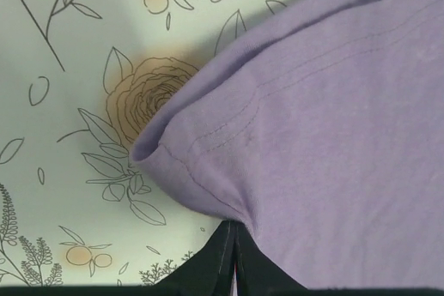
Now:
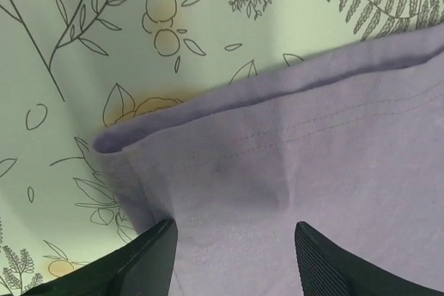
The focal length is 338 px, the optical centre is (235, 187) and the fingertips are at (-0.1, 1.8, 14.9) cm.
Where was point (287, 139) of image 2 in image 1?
[283, 86]
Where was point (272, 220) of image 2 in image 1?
[280, 175]
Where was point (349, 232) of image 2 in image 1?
[353, 180]
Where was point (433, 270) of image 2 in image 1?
[437, 214]
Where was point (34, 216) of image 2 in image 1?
[47, 200]
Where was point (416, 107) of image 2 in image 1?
[397, 41]
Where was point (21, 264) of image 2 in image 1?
[39, 255]
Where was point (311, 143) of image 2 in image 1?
[305, 88]
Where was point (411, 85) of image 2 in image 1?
[390, 17]
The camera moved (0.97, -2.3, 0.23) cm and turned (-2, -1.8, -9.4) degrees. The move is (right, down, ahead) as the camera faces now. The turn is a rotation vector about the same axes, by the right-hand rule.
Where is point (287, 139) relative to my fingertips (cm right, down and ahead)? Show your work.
In image 1: (283, 86)
Lens distortion: small
Corrected for the turn = (283, 86) rotated by (2, 1.8, 9.4) degrees = (312, 83)
Parallax in y = 83 - 139 = -56 px
Pixels from centre = 83 - 187 = -104 px
Depth = (focal length × move down - pixels from centre × move ahead) / parallax = (338 × (-2.3) - (-104) × 0.23) / (-56) = (-777.4 - (-23.92)) / (-56) = -753.48 / (-56) = 13.5 cm
Right of the camera = (x - centre x) × depth / focal length = (287 - 235) × 13.5 / 338 = 2.1 cm
Down from the camera = (y - centre y) × depth / focal length = (139 - 187) × 13.5 / 338 = -1.9 cm
Offset = (right, down, depth) - fingertips = (2.1, -1.9, 13.5) - (-0.1, 1.8, 14.9) = (2.2, -3.7, -1.4) cm
Between the fingers? no
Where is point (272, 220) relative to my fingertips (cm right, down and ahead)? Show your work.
In image 1: (280, 175)
Lens distortion: small
Corrected for the turn = (280, 175) rotated by (2, 1.8, 9.4) degrees = (293, 172)
Parallax in y = 172 - 220 = -48 px
Pixels from centre = 172 - 187 = -15 px
Depth = (focal length × move down - pixels from centre × move ahead) / parallax = (338 × (-2.3) - (-15) × 0.23) / (-48) = (-777.4 - (-3.45)) / (-48) = -773.95 / (-48) = 16.1 cm
Right of the camera = (x - centre x) × depth / focal length = (272 - 235) × 16.1 / 338 = 1.8 cm
Down from the camera = (y - centre y) × depth / focal length = (220 - 187) × 16.1 / 338 = 1.6 cm
Offset = (right, down, depth) - fingertips = (1.8, 1.6, 16.1) - (-0.1, 1.8, 14.9) = (1.9, -0.2, 1.2) cm
Between the fingers? maybe
